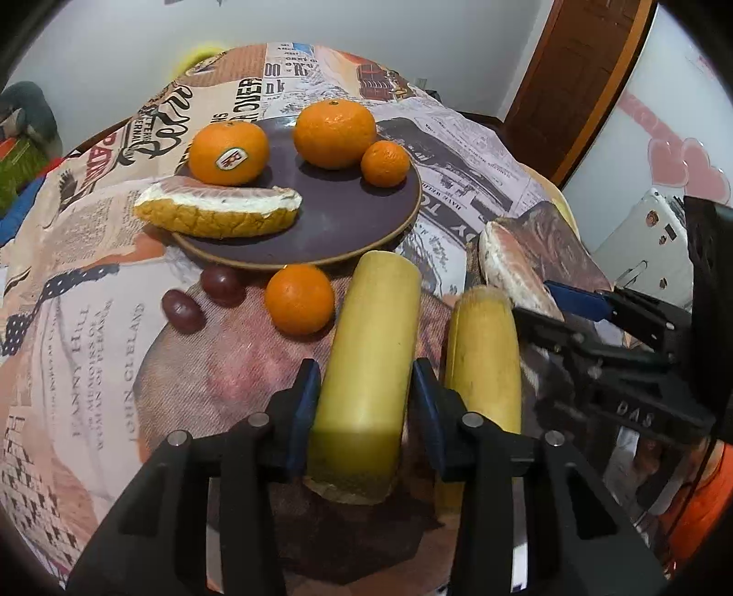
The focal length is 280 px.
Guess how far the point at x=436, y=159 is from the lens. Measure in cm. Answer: 25.4 centimeters
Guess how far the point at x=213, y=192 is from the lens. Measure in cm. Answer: 14.5 centimeters
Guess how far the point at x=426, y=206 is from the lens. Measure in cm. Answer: 20.2 centimeters
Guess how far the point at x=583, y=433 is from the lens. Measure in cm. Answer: 12.0 centimeters
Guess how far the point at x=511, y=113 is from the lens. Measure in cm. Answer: 169.8 centimeters
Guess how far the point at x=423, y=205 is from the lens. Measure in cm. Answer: 20.2 centimeters
